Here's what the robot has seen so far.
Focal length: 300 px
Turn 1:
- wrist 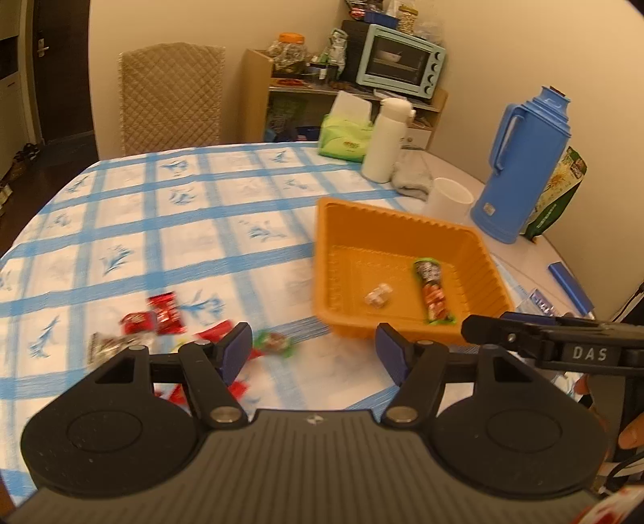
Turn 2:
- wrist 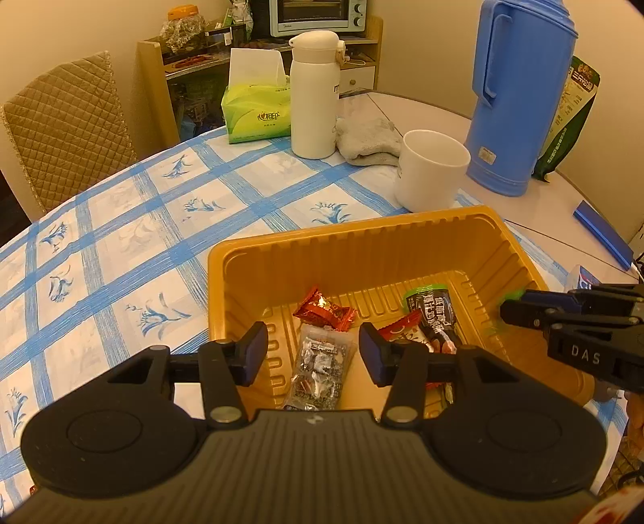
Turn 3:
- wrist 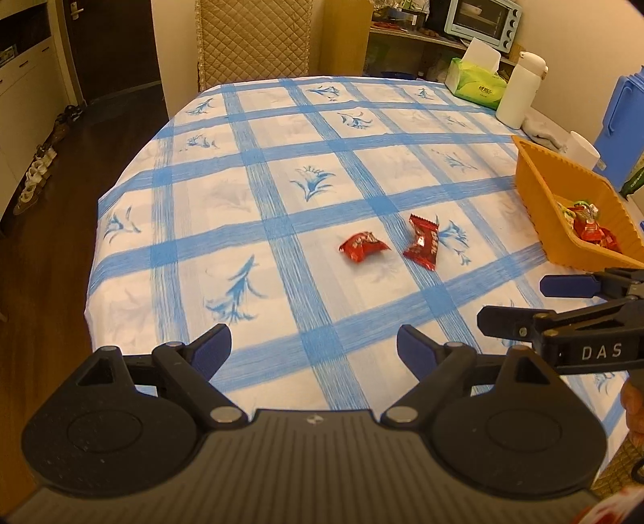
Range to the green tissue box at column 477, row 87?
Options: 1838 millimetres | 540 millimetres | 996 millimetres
540 millimetres
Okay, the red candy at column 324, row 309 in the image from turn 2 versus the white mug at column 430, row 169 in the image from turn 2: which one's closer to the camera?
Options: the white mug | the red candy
the red candy
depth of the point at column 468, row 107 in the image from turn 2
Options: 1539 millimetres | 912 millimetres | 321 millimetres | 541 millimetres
912 millimetres
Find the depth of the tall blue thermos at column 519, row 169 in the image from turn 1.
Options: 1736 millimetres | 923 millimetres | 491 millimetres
491 millimetres
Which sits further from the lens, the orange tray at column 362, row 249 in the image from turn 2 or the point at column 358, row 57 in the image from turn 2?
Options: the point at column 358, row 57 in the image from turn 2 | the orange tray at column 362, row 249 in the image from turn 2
the point at column 358, row 57 in the image from turn 2
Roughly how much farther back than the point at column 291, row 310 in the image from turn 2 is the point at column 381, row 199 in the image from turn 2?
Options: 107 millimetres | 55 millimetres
107 millimetres
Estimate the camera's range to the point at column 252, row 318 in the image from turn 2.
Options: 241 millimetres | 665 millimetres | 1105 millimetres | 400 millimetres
241 millimetres
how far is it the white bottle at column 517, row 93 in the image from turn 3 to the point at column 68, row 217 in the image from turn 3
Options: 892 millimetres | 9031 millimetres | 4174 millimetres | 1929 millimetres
1929 millimetres
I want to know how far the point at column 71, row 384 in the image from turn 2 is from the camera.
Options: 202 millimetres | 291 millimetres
202 millimetres
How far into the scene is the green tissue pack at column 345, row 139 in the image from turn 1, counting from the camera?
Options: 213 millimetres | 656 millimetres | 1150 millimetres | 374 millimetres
656 millimetres
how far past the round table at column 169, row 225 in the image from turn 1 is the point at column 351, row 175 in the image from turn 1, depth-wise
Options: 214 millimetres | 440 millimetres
214 millimetres
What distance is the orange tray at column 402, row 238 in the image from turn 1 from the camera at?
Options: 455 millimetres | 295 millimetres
455 millimetres
